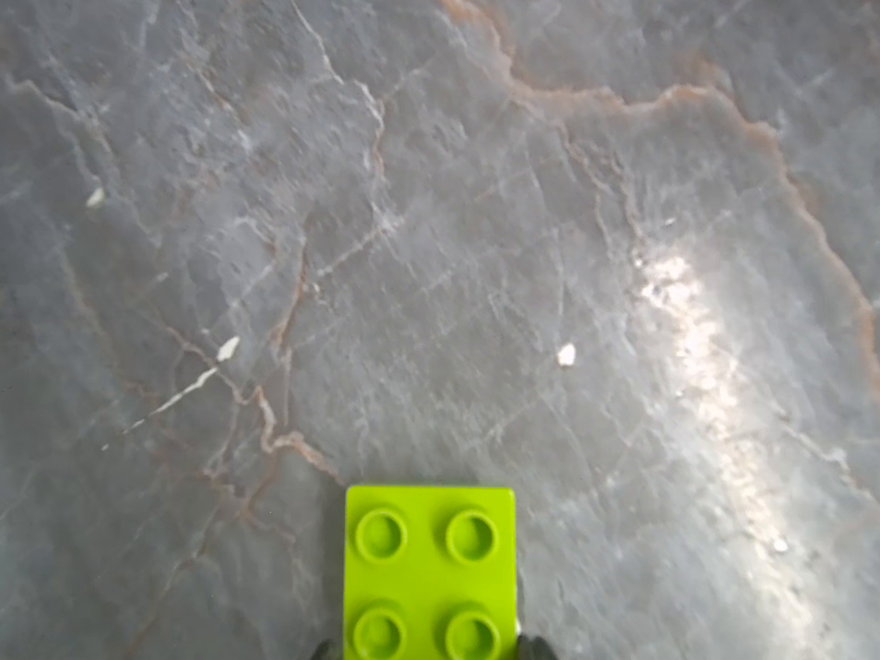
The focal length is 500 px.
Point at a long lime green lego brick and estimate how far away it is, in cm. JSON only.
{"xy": [431, 573], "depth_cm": 9.0}
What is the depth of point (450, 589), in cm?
8.9
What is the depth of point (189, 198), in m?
0.119
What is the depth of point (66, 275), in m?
0.120
